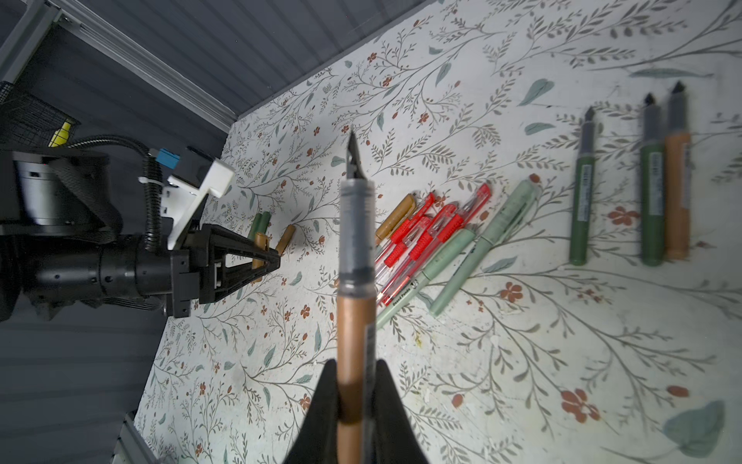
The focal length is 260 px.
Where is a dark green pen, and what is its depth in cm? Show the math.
Pixel: (586, 155)
Opposite edges: (577, 265), (590, 107)
Size in the image = sqrt((590 - 577)^2 + (265 - 107)^2) = 159 px
Physical size: about 12.3 cm
Distance from the camera = focal length * physical size / size in the image = 260 * 12.3 / 159 = 20.1 cm
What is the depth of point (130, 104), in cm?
61.5
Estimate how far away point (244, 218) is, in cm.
53.1
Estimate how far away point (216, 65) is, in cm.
63.9
